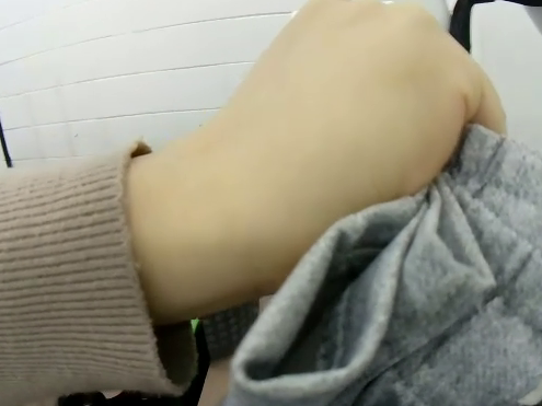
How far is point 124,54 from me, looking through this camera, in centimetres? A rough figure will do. around 166 centimetres
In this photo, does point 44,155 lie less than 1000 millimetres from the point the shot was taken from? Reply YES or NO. NO
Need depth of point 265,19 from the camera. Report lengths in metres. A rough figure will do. around 1.55 metres
